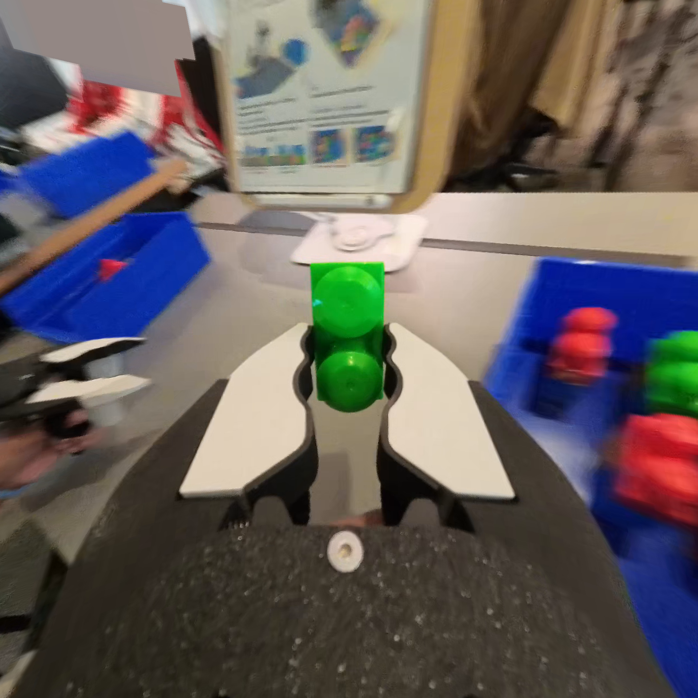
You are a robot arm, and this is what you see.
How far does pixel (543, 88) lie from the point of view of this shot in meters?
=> 1.064 metres
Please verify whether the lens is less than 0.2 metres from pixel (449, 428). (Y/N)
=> Y
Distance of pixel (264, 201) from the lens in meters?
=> 0.432 metres
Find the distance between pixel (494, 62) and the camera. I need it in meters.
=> 1.153 metres
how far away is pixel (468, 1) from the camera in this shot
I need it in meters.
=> 0.270 metres
